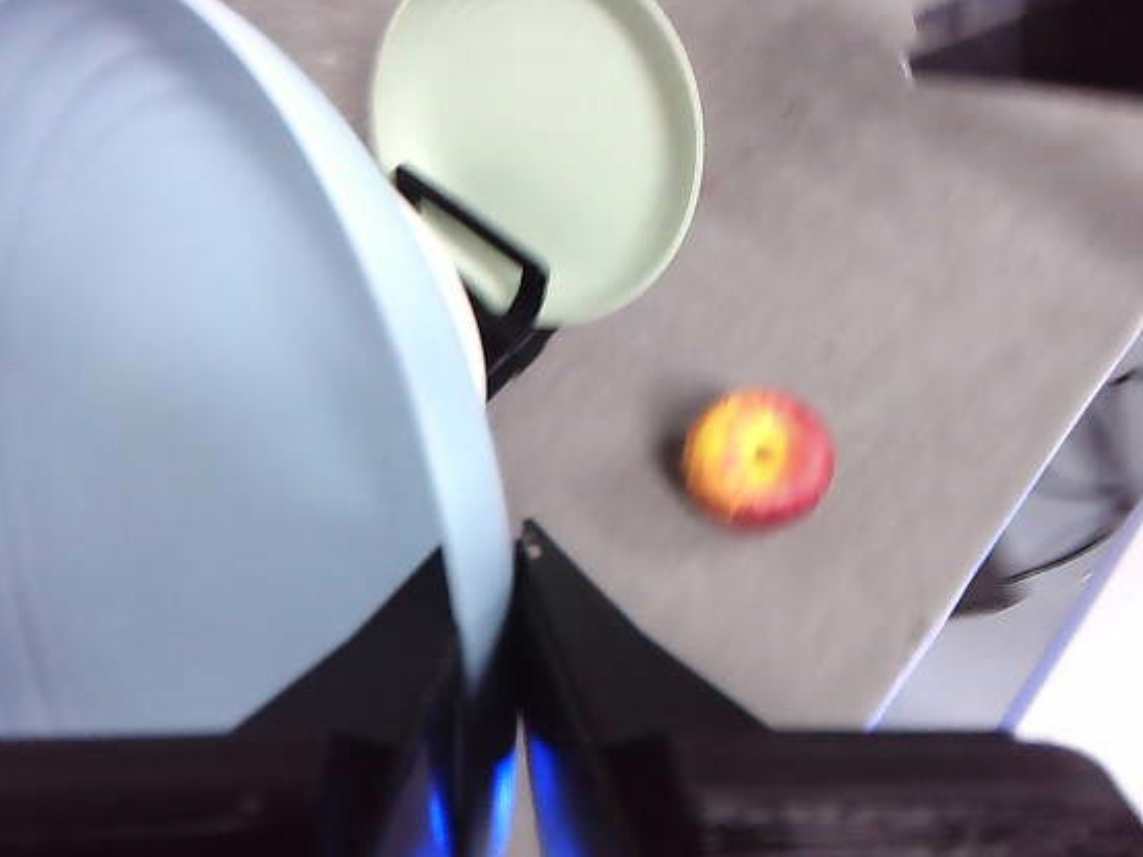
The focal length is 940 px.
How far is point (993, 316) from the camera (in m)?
0.563
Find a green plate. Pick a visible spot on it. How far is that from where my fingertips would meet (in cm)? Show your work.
Where the fingertips would meet: at (504, 588), depth: about 12.3 cm
Green plate: at (534, 87), depth: about 50.0 cm
Forward = object depth - fingertip depth = 50.0 - 12.3 = 37.7 cm
Right of the fingertips: about 1.9 cm
Down from the fingertips: about -17.6 cm
Total distance = sqrt(forward^2 + right^2 + down^2) = sqrt(37.7^2 + 1.9^2 + (-17.6)^2) = 41.6 cm
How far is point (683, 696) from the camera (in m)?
0.084
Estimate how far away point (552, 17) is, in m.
0.482
